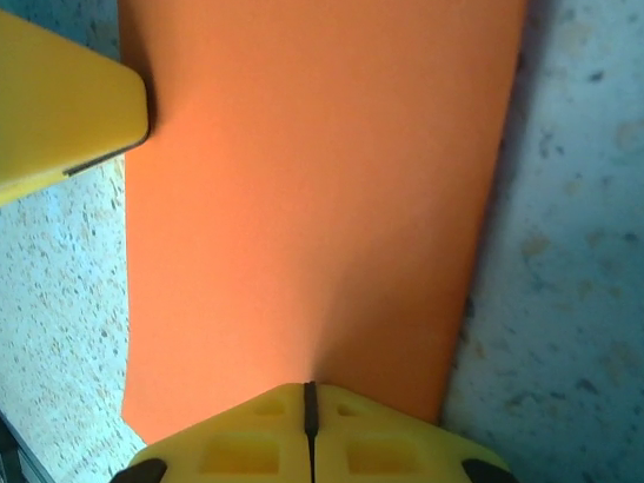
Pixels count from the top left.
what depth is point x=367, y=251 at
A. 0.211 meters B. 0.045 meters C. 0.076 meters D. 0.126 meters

C. 0.076 meters

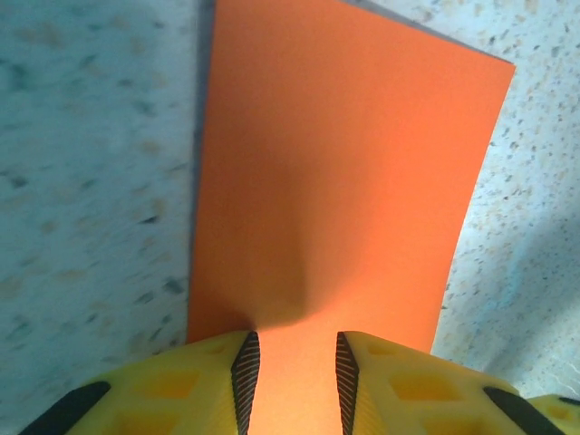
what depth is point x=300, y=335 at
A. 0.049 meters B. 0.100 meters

B. 0.100 meters

